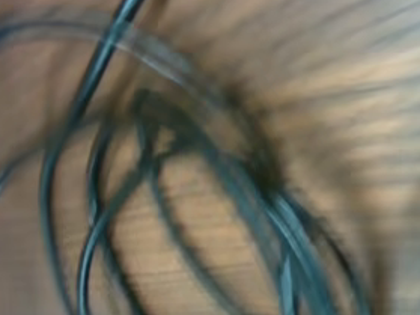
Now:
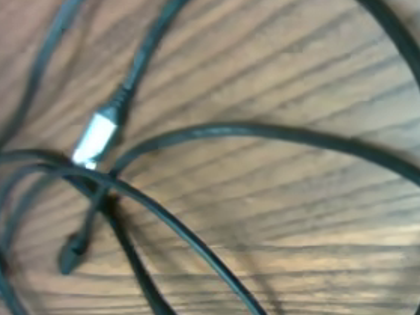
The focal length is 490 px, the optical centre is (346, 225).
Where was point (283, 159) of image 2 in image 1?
out of view
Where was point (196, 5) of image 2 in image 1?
out of view
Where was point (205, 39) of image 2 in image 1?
out of view
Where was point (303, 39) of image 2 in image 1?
out of view
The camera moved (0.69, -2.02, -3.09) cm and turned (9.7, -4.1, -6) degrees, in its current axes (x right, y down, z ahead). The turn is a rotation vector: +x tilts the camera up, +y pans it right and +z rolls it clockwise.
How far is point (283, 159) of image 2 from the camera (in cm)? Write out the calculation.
In image 1: out of view, so can't triangulate
Depth by eye ~ 17.0 cm
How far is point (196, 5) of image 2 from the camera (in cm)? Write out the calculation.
In image 1: out of view, so can't triangulate
Depth by eye ~ 17.1 cm
